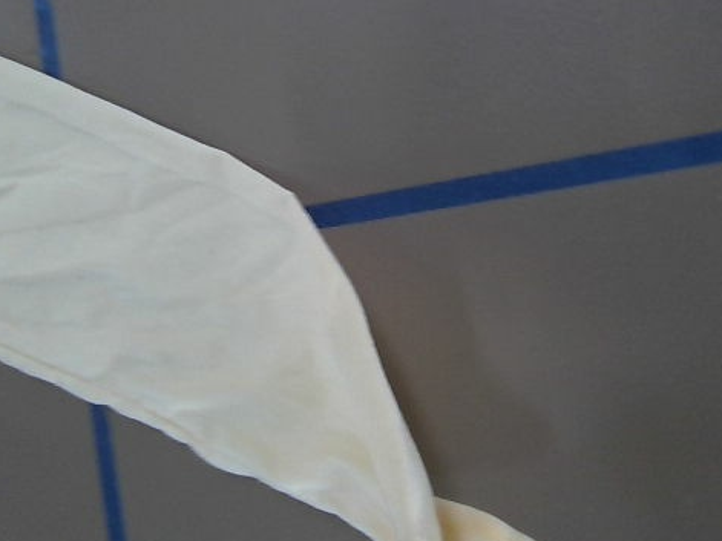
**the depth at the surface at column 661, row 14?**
23 cm

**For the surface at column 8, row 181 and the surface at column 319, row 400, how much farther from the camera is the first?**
5 cm

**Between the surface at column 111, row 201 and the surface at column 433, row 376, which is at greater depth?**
the surface at column 111, row 201

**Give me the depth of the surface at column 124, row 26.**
30 cm

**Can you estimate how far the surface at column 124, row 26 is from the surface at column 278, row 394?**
17 cm

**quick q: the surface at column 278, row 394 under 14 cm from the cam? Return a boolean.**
false

